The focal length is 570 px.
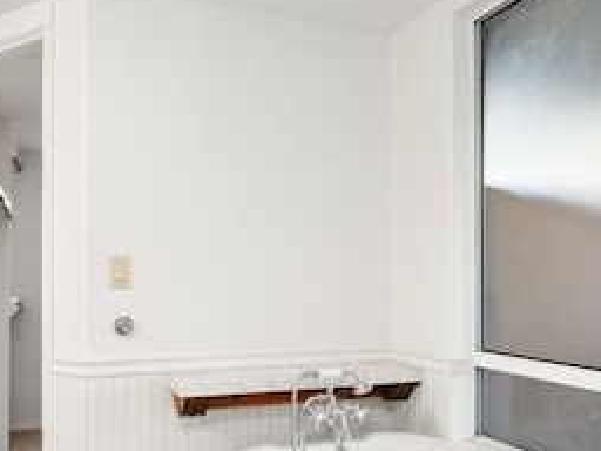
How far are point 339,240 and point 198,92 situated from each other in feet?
2.76

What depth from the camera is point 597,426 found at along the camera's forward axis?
1.73 meters

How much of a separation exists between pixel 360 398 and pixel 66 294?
1236mm

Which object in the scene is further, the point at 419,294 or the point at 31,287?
the point at 31,287

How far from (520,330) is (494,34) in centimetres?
110

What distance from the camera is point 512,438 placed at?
2.05 m

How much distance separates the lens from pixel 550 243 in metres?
1.94

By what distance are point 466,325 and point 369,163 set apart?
2.74 feet

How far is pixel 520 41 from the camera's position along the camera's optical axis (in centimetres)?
213

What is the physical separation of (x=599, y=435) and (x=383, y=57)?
1.76 meters

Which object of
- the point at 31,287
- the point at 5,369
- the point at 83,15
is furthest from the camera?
the point at 31,287

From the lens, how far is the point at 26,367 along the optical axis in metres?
4.32

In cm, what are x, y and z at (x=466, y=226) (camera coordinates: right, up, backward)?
(63, -2, -222)

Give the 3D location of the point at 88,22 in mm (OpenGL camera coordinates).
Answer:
(-787, 733, -2172)

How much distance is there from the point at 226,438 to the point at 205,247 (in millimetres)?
764

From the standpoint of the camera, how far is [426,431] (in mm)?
2296

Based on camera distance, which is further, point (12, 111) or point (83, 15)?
point (12, 111)

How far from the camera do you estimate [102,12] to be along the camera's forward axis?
7.20 ft

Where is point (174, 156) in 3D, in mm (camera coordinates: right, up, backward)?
(-495, 257, -2262)

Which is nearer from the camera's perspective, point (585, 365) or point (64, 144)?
point (585, 365)

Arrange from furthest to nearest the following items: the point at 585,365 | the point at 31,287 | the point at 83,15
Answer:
the point at 31,287 → the point at 83,15 → the point at 585,365

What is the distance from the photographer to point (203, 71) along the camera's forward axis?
7.65ft

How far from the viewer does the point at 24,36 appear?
7.64ft
